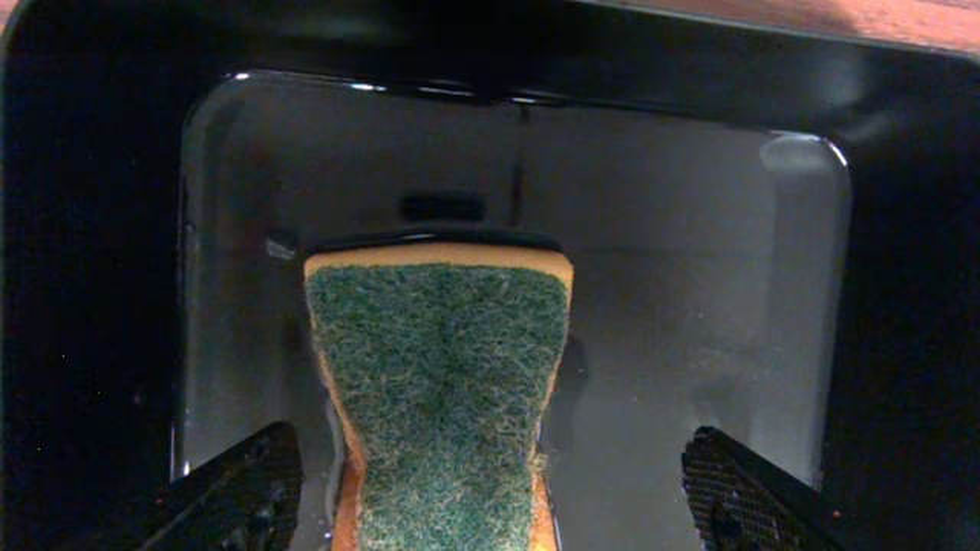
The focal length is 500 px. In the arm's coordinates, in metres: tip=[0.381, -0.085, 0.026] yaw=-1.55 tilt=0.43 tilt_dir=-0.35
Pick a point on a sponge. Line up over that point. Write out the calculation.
Sponge: pixel (440, 314)
Going straight down, the gripper lands at: (484, 444)
Error right in the picture: about -0.009 m
Error up in the picture: about 0.026 m
Picture right, in the arm's axes = (cos(yaw), sin(yaw)) = (cos(-1.55), sin(-1.55)) = (0.021, -1.000)
Picture up, in the arm's axes = (-sin(yaw), cos(yaw)) = (1.000, 0.021)
Move = error right * picture right + error up * picture up = -0.009 * (0.021, -1.000) + 0.026 * (1.000, 0.021) = (0.026, 0.010) m
Target = tip + move = (0.381, -0.085) + (0.026, 0.010) = (0.407, -0.075) m
Length of the move = sqrt(0.026^2 + 0.010^2) = 0.028 m
Lined up to begin with (within 0.02 m)? 0.028 >= 0.02, so no
